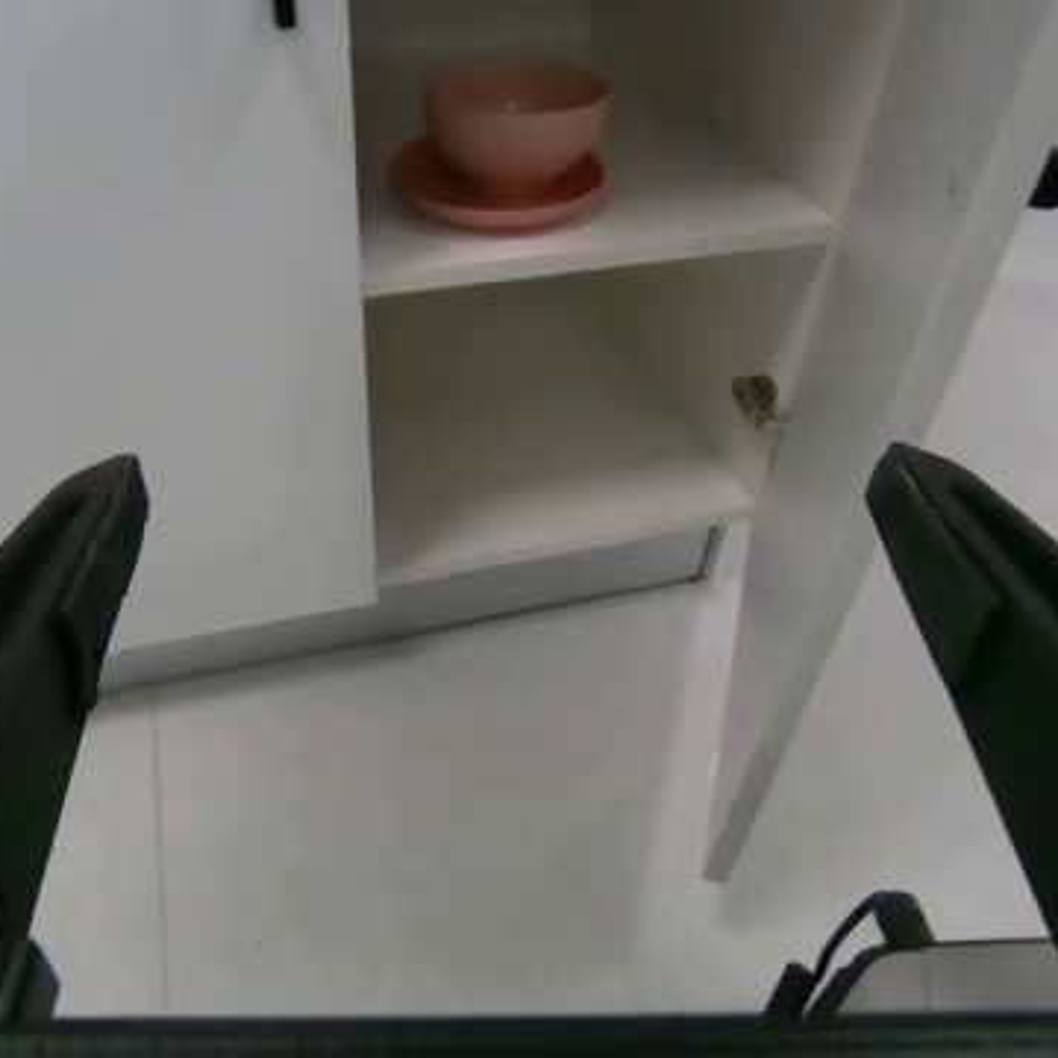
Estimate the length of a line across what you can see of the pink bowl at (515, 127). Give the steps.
True size ≈ 12.3 cm
Endpoints: (433, 127), (601, 127)
Size in pixels = 601 − 433 = 168 px
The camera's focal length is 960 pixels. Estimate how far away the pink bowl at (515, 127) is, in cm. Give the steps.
Depth = focal length × true size / size in pixels = 960 × 12.3 / 168 = 70.3 cm
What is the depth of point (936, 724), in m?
0.864
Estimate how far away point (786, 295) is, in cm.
78.5
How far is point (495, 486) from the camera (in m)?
0.909
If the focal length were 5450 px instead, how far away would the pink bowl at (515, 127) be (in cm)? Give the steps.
Depth = focal length × true size / size in pixels = 5450 × 12.3 / 168 = 399.0 cm
